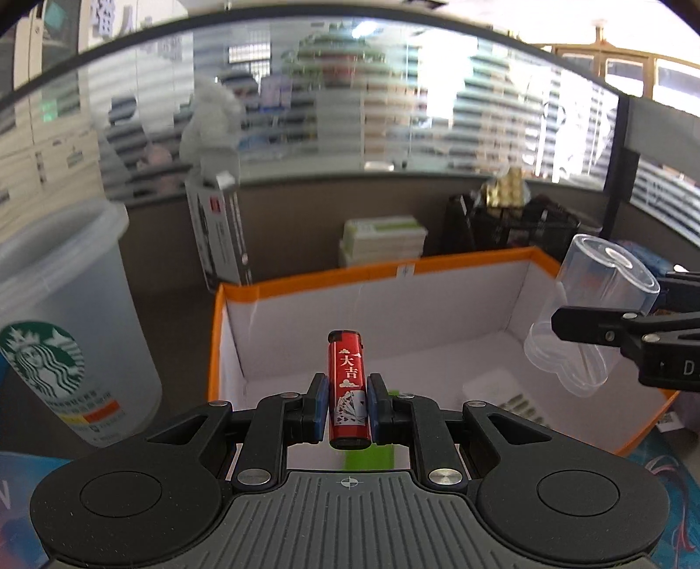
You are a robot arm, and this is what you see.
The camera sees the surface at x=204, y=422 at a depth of 8.0 centimetres.
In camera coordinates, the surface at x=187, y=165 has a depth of 33.1 centimetres.
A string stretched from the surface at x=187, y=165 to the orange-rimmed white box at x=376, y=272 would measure 27.0 centimetres.
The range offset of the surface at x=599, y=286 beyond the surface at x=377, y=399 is 2.4 centimetres.
